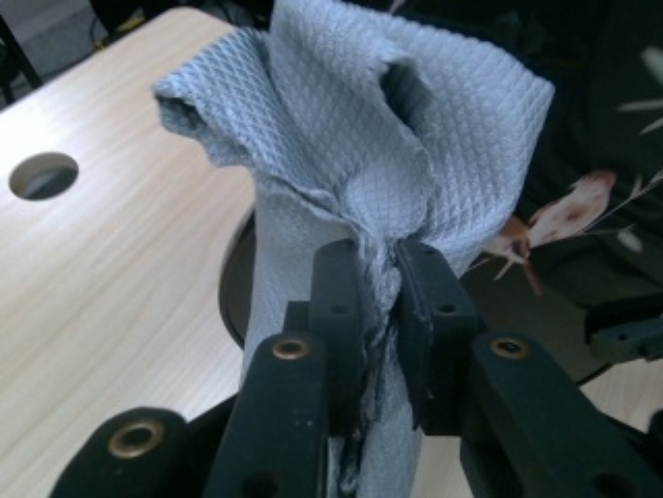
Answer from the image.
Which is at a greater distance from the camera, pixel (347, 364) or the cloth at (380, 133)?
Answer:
the cloth at (380, 133)
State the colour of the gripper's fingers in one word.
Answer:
Black
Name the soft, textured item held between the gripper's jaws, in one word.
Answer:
Cloth
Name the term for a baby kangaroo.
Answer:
A joey
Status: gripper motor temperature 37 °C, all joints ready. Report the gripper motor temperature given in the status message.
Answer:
37 °C
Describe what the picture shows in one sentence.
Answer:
A black gripper holds a bluish-grey textured cloth above a light wooden table, with dark patterned fabric in the background.
